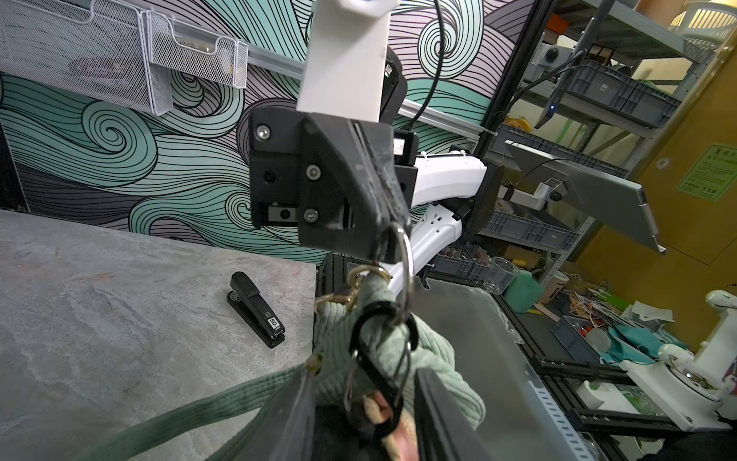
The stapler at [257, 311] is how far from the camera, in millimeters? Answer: 469 mm
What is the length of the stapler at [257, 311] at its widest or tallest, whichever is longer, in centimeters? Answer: 15.0 cm
